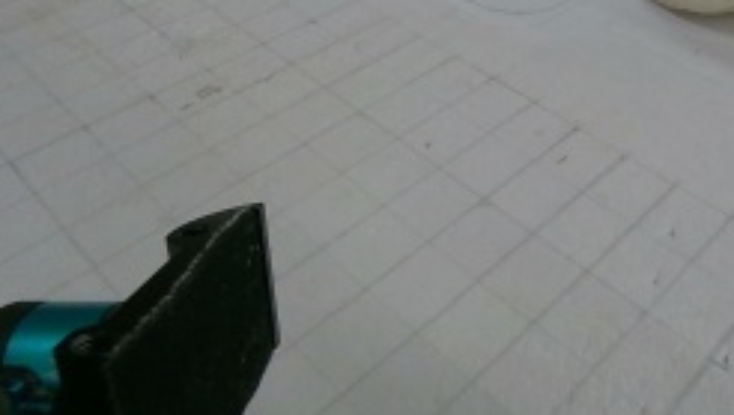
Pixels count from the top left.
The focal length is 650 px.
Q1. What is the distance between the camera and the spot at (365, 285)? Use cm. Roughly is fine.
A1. Roughly 18 cm.

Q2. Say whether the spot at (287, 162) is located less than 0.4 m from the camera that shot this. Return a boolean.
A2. True

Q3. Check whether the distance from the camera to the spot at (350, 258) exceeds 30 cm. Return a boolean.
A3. False

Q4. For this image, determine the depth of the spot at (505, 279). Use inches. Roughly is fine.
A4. About 7 in from the camera.

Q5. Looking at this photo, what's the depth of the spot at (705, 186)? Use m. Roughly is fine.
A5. The camera is 0.19 m from the spot at (705, 186).

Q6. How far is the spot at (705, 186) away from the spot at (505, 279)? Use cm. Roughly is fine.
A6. Around 7 cm, point to point.

